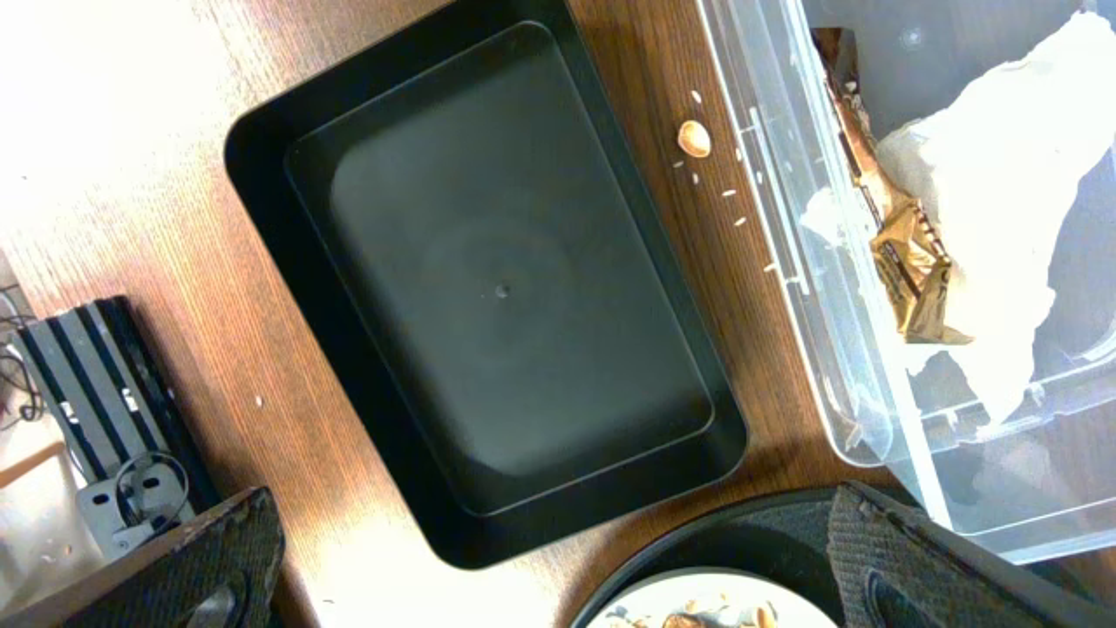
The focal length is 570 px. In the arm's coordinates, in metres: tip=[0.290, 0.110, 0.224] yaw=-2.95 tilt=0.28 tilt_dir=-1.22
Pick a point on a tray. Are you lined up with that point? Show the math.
Tray: pixel (436, 177)
Spot straight below the gripper: (576, 302)
Offset right in the image ~ -0.079 m
Offset up in the image ~ 0.068 m
Image right, in the arm's axes = (cos(yaw), sin(yaw)) = (cos(-2.95), sin(-2.95)) = (-0.982, -0.190)
Image up, in the arm's axes = (-sin(yaw), cos(yaw)) = (0.190, -0.982)
Move = offset right * image right + offset up * image up = -0.079 * (-0.982, -0.190) + 0.068 * (0.190, -0.982) = (0.090, -0.052) m
New position = tip + move = (0.290, 0.110) + (0.090, -0.052) = (0.380, 0.058) m
Distance to move = sqrt(0.090**2 + (-0.052)**2) = 0.104 m
Lined up (within 0.02 m)? 0.104 >= 0.02, so no
